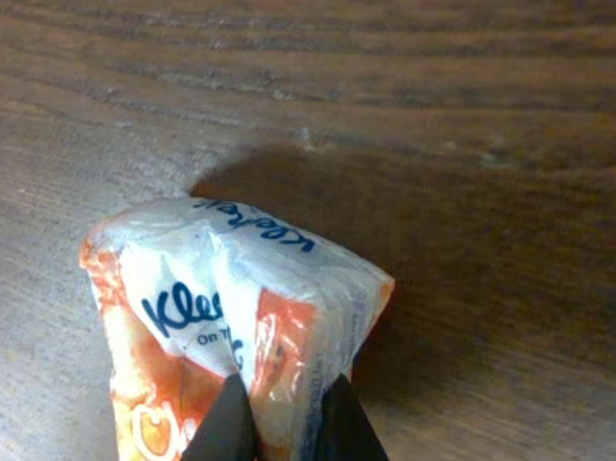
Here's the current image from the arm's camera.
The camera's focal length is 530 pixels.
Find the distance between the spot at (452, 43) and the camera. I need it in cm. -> 7.3 cm
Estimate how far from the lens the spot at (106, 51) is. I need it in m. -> 0.108 m
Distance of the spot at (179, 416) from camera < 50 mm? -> No
